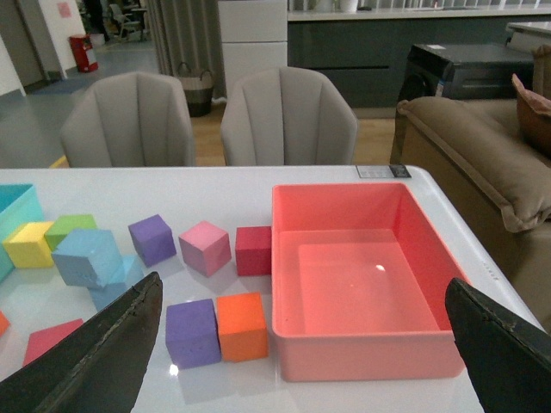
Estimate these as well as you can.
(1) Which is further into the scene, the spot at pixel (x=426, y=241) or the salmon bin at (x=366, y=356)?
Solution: spot at pixel (x=426, y=241)
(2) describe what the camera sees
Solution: A white table with colorful cubes and an empty salmon-colored bin, with two grey chairs behind it and a brown sofa to the right.
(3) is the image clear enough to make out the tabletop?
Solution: Yes, the tabletop is well lit and clear enough to make out, though the picture is a little soft.
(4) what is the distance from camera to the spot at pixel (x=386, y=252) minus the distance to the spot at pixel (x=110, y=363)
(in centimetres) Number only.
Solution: 55
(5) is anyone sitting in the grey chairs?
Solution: No, both grey chairs are empty.
